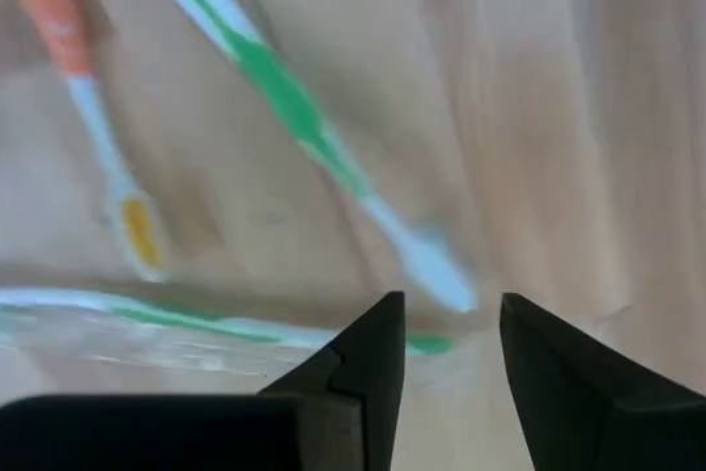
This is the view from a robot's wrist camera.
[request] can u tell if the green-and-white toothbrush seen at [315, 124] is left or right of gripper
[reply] It's left for the green-and-white toothbrush seen at [315, 124].
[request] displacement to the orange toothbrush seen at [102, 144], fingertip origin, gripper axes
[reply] 11.0 centimetres left, 3.6 centimetres up and 4.1 centimetres forward in the gripper frame.
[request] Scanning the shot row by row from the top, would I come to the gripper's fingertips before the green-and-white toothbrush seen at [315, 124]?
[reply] No.
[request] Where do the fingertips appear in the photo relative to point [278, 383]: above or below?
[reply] In the photo, the fingertips are above point [278, 383].
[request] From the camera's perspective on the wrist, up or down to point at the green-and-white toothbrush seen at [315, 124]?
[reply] Up, in its own frame.
